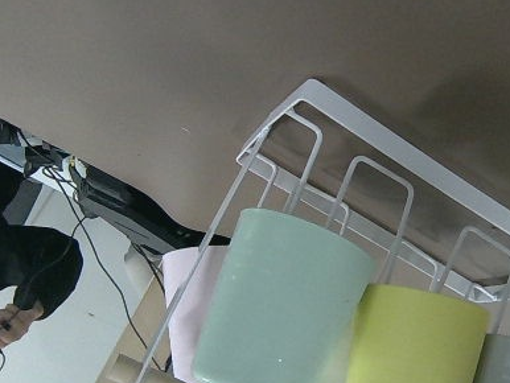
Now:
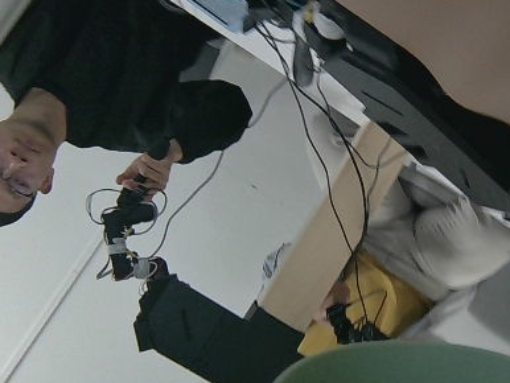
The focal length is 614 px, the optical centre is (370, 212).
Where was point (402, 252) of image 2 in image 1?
hidden
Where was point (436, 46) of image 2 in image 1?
[151, 185]
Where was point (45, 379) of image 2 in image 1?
out of view
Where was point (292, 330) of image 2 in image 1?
out of view
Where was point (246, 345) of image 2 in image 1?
out of view
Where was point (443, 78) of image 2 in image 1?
[167, 208]
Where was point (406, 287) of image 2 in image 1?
out of view
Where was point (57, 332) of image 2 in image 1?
out of view
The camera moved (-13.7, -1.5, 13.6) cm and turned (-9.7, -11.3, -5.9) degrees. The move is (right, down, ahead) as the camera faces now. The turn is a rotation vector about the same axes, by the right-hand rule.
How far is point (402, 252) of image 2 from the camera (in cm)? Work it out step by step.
Same point in image 1: hidden, so can't triangulate
Depth by eye ≈ 161.8 cm
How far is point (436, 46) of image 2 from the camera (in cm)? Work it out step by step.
Same point in image 1: (151, 185)
Lens distortion: small
Without the rotation = (151, 185) rotated by (9.7, 11.3, 5.9) degrees = (286, 67)
Shift in x = 286 - 436 = -150 px
Pixels from centre = 286 - 370 = -84 px
Depth = (focal length × move right - pixels from centre × move ahead) / shift = (614 × (-13.7) - (-84) × 13.6) / (-150) = (-8411.8 - (-1142.4)) / (-150) = -7269.4 / (-150) = 48.5 cm
